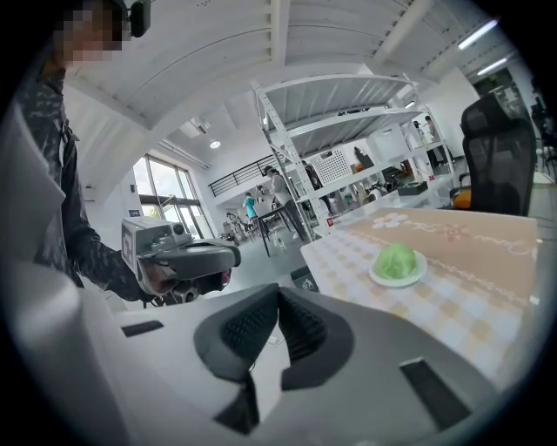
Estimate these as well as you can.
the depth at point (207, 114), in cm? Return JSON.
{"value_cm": 387.7}
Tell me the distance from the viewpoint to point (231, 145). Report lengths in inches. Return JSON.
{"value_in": 231.7}
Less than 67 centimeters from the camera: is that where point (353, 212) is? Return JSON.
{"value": false}
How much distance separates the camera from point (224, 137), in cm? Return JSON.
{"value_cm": 562.3}
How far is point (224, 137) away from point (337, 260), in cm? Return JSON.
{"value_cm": 727.0}
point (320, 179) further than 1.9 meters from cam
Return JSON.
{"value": false}
